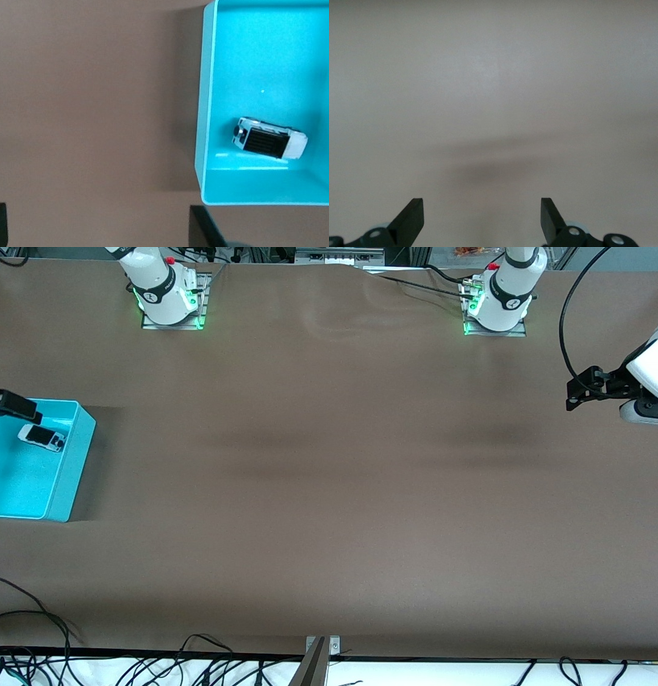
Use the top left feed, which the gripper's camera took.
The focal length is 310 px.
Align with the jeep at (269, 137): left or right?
right
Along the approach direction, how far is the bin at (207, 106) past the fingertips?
around 0.295 metres
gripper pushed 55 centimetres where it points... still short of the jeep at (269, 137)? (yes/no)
no
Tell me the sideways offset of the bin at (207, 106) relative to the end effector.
right 0.141 metres
